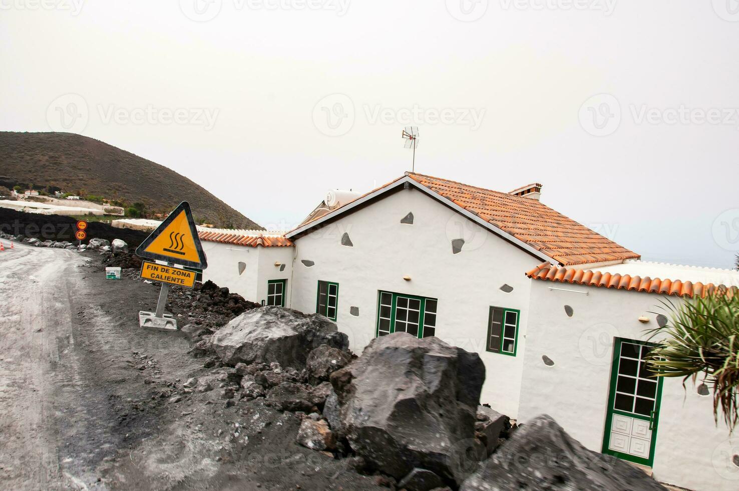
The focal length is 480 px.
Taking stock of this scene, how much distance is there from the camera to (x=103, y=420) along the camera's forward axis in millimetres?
5590

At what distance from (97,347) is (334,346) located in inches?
149

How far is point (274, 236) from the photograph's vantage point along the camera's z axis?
14.4 m

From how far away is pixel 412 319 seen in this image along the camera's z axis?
11695 millimetres

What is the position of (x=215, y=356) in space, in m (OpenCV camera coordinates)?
(-2.43, 1.75, 7.59)

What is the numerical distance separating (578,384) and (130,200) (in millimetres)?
58690

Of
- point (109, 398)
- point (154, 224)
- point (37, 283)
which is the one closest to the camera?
point (109, 398)

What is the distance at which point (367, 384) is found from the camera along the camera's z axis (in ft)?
18.1

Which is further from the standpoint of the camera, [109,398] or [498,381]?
[498,381]

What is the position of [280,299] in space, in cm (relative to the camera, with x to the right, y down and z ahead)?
(-254, 153, 1373)

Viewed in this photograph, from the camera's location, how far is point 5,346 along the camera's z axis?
7617mm

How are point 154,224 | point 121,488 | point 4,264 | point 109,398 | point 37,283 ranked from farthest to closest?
point 154,224 → point 4,264 → point 37,283 → point 109,398 → point 121,488

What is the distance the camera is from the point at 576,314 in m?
8.93

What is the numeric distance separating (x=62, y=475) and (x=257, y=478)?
1818mm

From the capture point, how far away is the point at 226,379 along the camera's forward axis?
6.67 metres

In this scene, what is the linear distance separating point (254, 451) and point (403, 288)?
699 cm

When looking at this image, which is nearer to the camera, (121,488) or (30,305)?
(121,488)

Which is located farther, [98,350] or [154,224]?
[154,224]

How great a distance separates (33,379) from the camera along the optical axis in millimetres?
6527

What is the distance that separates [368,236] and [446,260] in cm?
226

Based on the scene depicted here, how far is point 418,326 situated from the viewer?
1156 cm

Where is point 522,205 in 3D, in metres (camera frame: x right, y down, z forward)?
(4.82, -1.27, 15.21)

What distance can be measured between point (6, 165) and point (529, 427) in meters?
71.9
